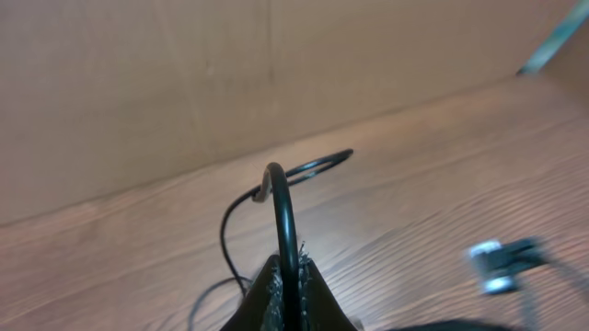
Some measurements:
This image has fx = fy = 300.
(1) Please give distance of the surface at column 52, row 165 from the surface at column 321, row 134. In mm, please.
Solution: Roughly 493 mm.
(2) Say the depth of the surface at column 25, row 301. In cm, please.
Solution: Roughly 47.2 cm.
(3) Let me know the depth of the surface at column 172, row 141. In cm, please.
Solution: Roughly 53.1 cm.
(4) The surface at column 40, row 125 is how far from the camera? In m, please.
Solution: Roughly 0.420 m.
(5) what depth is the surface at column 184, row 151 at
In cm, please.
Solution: Roughly 56.2 cm.
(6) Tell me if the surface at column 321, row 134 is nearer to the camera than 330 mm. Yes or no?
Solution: No.
